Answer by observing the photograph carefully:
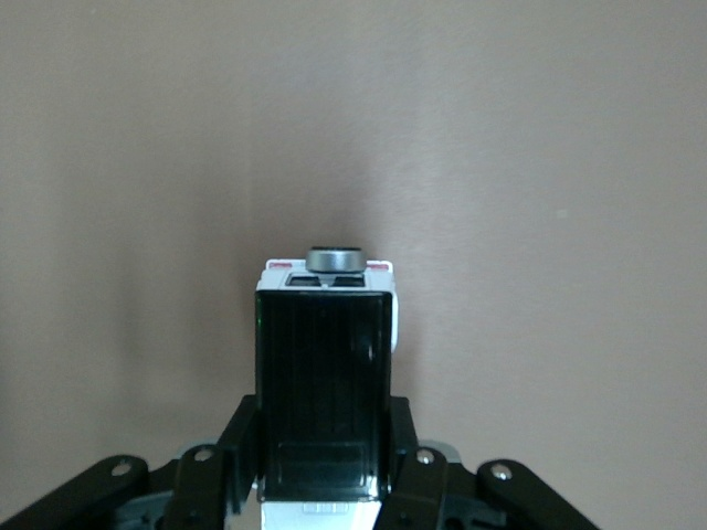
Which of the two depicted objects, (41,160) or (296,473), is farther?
(41,160)

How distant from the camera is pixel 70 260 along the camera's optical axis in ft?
0.588

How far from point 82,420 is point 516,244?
20.6 cm

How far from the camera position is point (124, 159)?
0.177 meters

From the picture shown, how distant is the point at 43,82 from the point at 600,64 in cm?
23.3

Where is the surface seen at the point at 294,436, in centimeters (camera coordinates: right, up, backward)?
(-2.0, -5.4, -13.5)

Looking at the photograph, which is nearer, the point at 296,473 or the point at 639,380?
the point at 296,473

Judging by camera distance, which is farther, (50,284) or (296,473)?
(50,284)

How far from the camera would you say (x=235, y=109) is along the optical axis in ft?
0.581

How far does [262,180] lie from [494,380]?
0.445 feet

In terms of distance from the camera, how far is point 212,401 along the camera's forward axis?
18.8 centimetres

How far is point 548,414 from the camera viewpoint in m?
0.197

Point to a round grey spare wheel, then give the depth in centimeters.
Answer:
(337, 260), 14.3 centimeters

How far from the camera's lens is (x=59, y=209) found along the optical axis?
0.177m

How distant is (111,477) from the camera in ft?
0.342

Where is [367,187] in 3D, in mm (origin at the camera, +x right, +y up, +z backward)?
(5, 34, -183)

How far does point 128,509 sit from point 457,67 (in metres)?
0.190

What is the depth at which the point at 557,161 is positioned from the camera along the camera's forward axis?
186 mm

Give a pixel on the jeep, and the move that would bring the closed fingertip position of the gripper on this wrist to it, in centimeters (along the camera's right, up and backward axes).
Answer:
[326, 387], offset (0.1, 2.2, 3.0)
